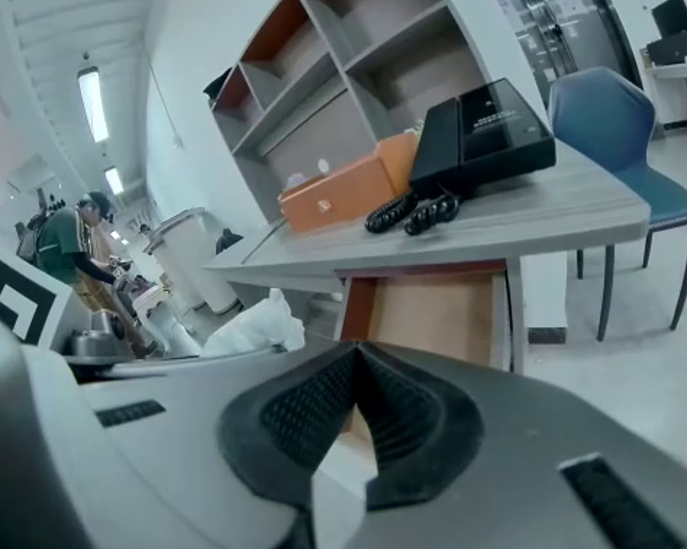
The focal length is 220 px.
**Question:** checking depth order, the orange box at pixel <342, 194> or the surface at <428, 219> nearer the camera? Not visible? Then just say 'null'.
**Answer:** surface at <428, 219>

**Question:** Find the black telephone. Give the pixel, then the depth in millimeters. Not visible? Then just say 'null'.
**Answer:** <480, 138>, 134 mm

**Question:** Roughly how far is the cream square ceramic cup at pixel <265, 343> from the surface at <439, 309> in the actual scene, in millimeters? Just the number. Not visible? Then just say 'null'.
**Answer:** null

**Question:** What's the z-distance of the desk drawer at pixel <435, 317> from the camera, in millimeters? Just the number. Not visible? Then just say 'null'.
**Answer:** 256

